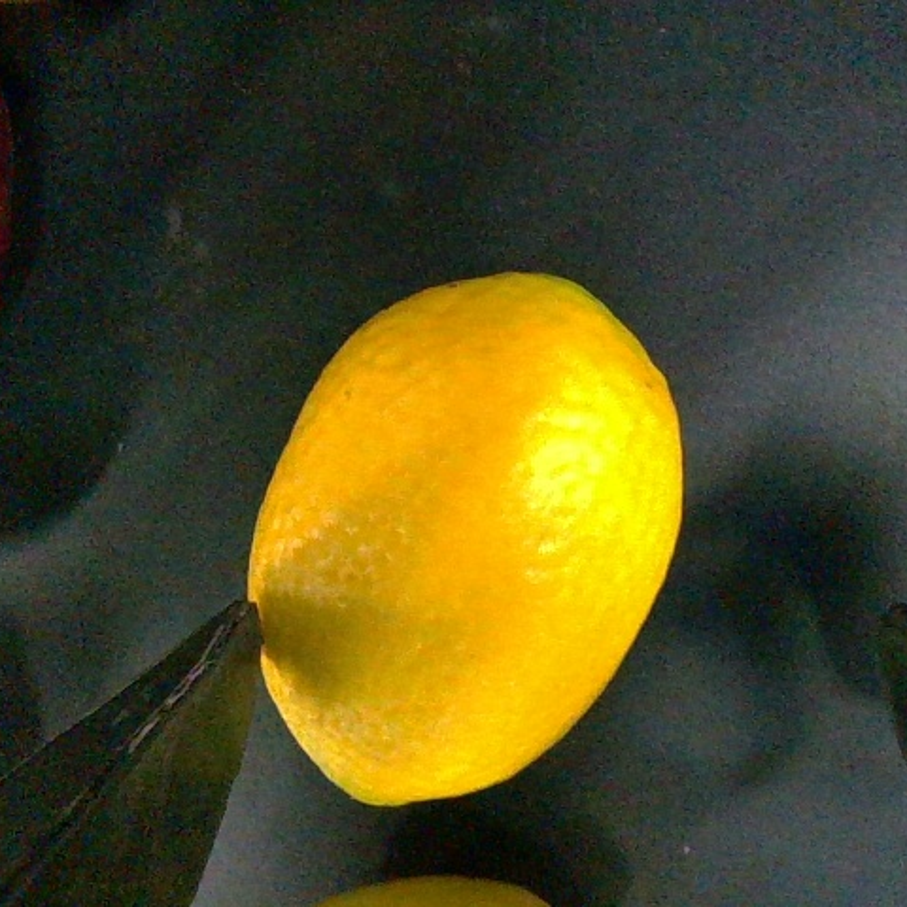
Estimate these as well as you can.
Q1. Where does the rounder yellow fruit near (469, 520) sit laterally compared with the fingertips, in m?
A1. left 0.011

